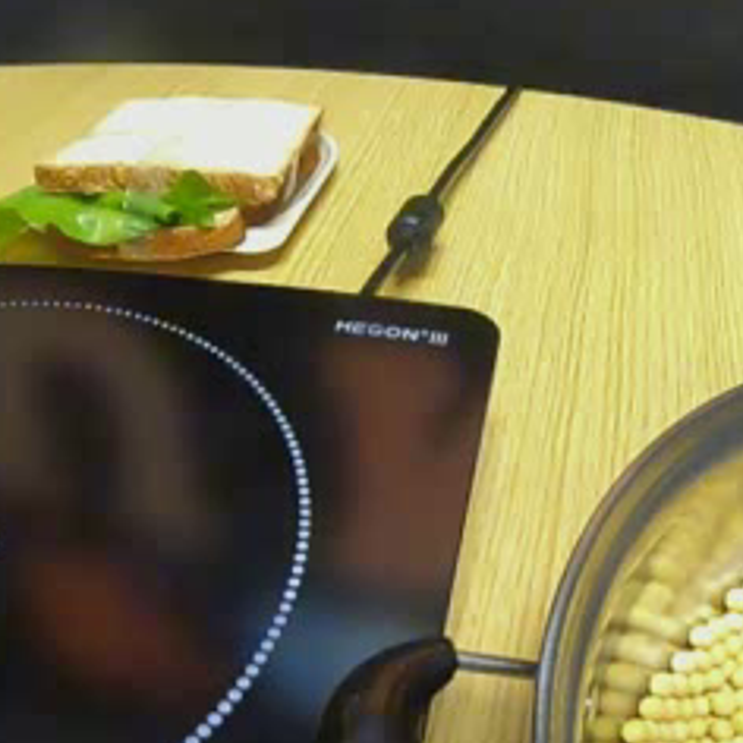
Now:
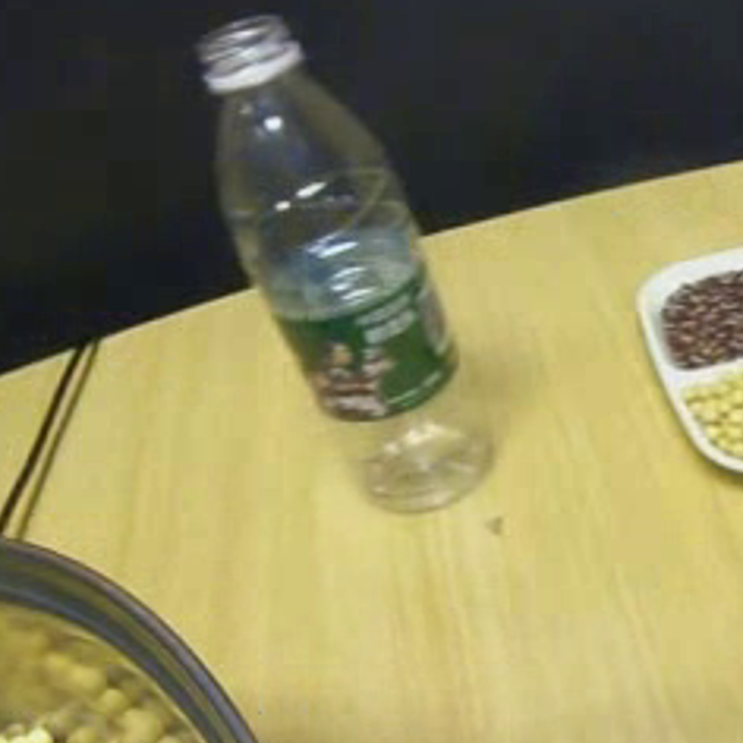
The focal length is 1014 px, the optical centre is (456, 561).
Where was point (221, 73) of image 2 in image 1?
out of view
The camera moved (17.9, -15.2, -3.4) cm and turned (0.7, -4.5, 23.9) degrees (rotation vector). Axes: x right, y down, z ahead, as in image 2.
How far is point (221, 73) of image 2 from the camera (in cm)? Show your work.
Match in image 1: out of view, so can't triangulate
Depth ≈ 27.8 cm
